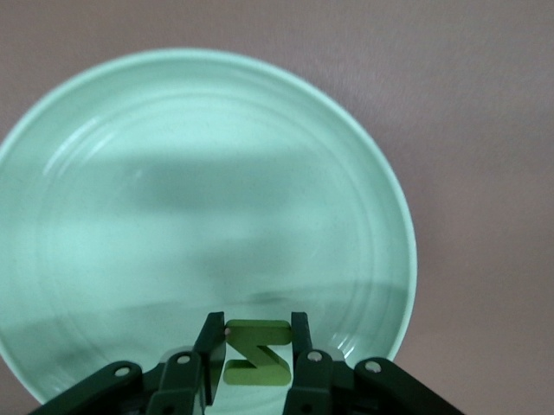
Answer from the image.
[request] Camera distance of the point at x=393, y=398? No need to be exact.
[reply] about 9 cm
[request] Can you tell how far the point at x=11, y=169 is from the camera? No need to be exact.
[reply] about 14 cm
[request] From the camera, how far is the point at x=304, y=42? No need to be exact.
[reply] about 15 cm
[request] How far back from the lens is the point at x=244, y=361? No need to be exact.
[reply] about 16 cm
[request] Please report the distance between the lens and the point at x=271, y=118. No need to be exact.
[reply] about 15 cm
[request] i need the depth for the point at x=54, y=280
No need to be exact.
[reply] about 17 cm
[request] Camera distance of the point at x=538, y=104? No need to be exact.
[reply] about 16 cm
